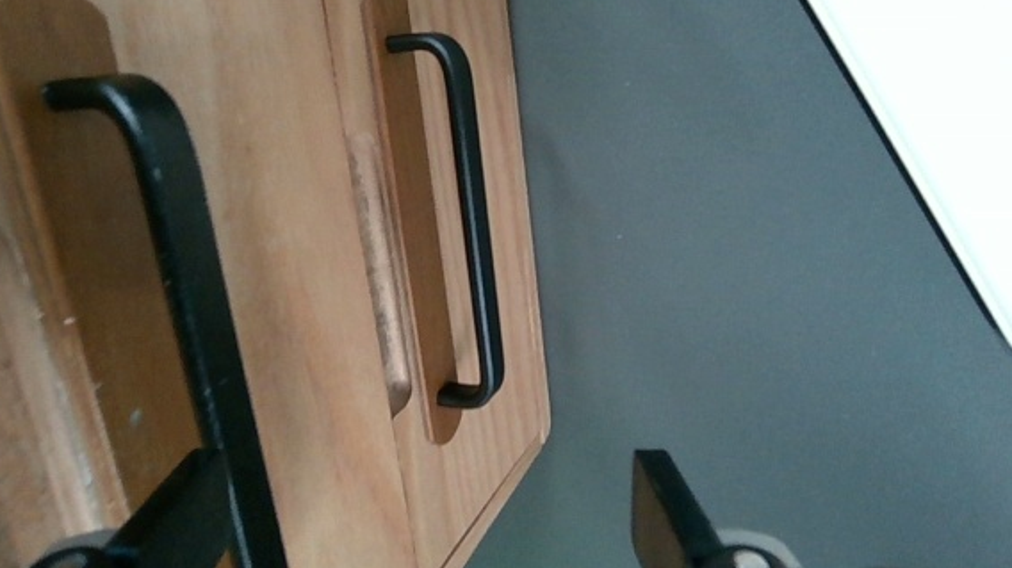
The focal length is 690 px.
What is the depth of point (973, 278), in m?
0.32
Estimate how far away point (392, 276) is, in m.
0.29
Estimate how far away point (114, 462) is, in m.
0.17
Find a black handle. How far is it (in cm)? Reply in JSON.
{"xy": [146, 116], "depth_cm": 14.8}
